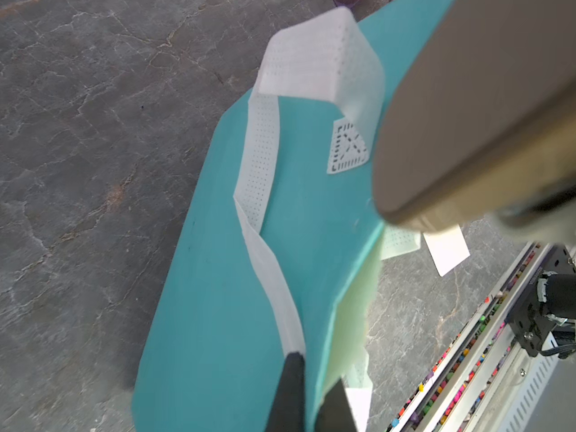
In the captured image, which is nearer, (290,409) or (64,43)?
(290,409)

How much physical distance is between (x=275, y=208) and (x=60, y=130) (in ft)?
0.775

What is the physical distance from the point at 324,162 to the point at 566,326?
0.596m

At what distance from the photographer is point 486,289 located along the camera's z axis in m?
0.433

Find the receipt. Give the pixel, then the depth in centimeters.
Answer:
(448, 250), 41.4 centimeters

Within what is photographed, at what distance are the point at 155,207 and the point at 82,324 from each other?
0.102 m

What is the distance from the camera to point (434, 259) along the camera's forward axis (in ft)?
1.316

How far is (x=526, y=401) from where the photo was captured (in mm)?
432

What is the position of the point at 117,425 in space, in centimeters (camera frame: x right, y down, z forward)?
(-13.4, 15.4, 25.4)

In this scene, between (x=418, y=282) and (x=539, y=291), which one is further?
(x=539, y=291)

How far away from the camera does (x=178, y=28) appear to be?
12.20 inches

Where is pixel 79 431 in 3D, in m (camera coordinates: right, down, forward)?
(-0.157, 0.152, 0.245)

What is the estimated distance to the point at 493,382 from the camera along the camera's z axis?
0.416 meters

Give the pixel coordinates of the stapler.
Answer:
(543, 95)

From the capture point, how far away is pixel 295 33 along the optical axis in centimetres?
10.3

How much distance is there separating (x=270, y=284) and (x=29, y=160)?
252 mm

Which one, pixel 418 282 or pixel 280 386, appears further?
pixel 418 282

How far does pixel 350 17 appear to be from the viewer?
0.087m

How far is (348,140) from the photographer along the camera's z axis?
0.339 ft
